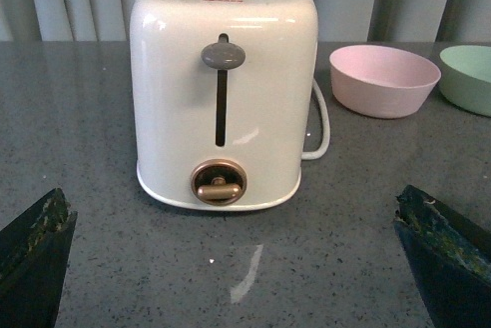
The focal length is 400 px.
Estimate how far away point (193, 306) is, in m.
0.238
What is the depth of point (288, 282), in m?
0.253
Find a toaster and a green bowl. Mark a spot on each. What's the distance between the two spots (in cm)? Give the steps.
Toaster: pixel (223, 57), depth ≈ 20.5 cm
Green bowl: pixel (468, 90), depth ≈ 42.8 cm
Offset across the image ≈ 28.5 cm
Depth offset = 42.8 - 20.5 = 22.3 cm
Total distance = sqrt(offset across the image^2 + depth offset^2) = sqrt(28.5^2 + 22.3^2) = 36.2 cm
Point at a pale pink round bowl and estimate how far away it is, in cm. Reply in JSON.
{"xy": [380, 92], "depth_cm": 40.3}
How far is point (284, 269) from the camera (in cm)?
26.2
